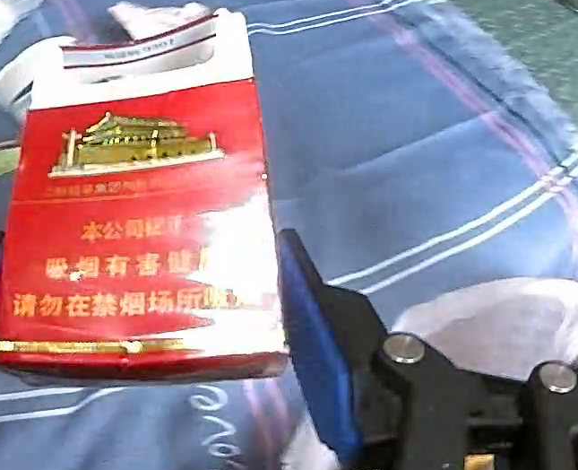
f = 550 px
- the depth at the cigarette pack at pixel (141, 237)?
- 10.1 centimeters.
- the depth at the bin bag at pixel (504, 326)?
- 37.0 centimeters.
- the depth at the point at (345, 79)?
- 54.5 centimeters.
- the depth at the point at (149, 317)?
- 9.4 centimeters.
